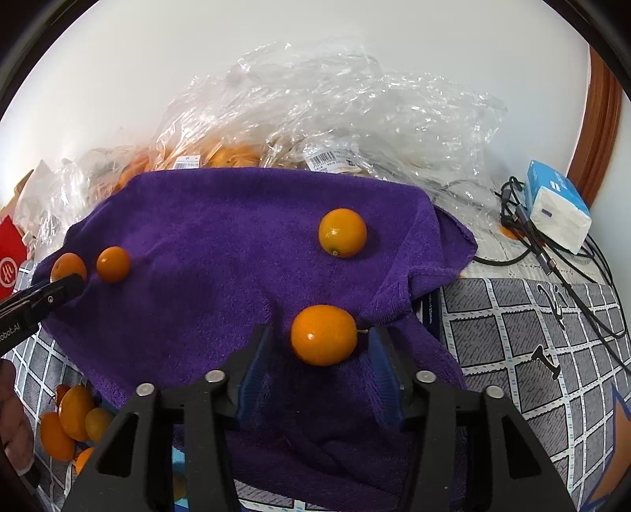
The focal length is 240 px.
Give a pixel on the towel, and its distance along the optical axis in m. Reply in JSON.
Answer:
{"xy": [221, 236], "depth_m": 0.189}

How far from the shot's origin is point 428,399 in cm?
6.2

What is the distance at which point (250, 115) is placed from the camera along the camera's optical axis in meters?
0.25

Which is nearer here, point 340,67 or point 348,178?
point 348,178

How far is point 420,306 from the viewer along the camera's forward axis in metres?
0.12

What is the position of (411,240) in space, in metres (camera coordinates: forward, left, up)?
(0.152, -0.060, 0.018)

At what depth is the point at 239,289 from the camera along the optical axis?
153mm

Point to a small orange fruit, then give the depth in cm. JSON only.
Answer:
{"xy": [324, 335], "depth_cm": 10.8}

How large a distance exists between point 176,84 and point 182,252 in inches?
12.05

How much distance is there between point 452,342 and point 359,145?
19.1 centimetres

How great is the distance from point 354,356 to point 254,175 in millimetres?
171

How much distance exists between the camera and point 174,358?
0.394 ft

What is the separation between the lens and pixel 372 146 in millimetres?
218

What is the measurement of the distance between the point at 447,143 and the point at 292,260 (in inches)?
8.69

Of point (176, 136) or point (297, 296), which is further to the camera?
point (176, 136)

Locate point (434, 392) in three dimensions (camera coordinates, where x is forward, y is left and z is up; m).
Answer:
(0.064, -0.036, -0.040)

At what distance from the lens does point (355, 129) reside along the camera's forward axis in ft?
0.73

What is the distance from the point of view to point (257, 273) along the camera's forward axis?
162 millimetres

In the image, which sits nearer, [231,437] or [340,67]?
[231,437]
